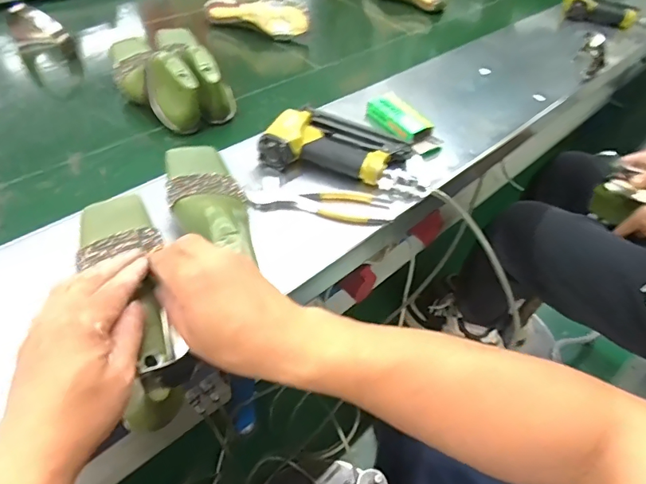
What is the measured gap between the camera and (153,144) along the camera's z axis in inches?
27.38

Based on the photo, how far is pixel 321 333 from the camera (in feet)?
1.08

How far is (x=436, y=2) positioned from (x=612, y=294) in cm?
83.2

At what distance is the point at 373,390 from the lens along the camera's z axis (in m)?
0.32

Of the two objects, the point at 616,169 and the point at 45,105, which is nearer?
the point at 45,105

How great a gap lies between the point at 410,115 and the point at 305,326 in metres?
0.49

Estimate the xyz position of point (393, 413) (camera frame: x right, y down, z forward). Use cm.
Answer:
(5.0, 12.0, 31.9)

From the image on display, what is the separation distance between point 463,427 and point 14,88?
905 mm

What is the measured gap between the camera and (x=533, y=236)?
0.90 meters

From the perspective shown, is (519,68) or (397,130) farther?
(519,68)

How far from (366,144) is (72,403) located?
20.53 inches

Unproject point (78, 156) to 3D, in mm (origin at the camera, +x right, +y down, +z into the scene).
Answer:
(-357, -125, 667)

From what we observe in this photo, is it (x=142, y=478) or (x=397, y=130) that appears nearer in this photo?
(x=397, y=130)

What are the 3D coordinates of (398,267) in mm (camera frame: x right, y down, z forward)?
(167, 57, 1011)

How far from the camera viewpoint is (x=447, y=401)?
30.5 centimetres

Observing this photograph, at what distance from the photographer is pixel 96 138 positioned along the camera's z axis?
2.328 feet

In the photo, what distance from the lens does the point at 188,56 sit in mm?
715

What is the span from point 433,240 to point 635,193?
411 millimetres

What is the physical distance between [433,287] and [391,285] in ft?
0.94

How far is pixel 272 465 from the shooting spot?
100.3cm

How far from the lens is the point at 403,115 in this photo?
715 millimetres

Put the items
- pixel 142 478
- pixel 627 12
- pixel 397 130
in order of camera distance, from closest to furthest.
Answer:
1. pixel 397 130
2. pixel 142 478
3. pixel 627 12

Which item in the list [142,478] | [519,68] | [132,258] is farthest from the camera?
[519,68]
